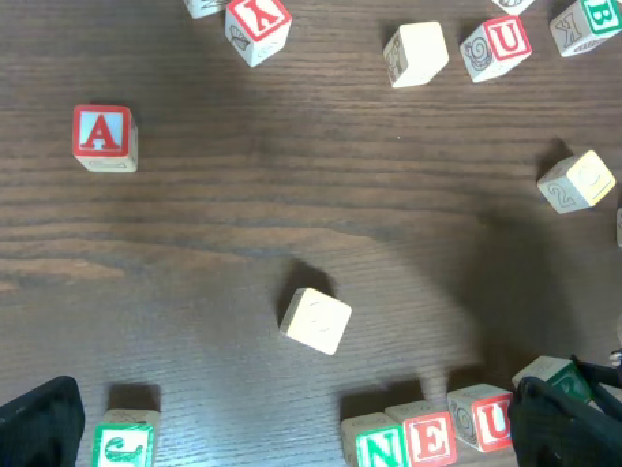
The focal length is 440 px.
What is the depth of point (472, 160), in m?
0.320
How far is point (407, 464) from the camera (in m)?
0.255
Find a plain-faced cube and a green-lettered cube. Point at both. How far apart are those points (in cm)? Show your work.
Plain-faced cube: at (415, 52), depth ≈ 28.7 cm
Green-lettered cube: at (127, 430), depth ≈ 22.9 cm
Offset in the image plane ≈ 27.7 cm
Depth offset = 28.7 - 22.9 = 5.8 cm
Straight-line distance = √(offset in the image plane² + depth offset²) = √(27.7² + 5.8²) = 28.3 cm
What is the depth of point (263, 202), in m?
0.288
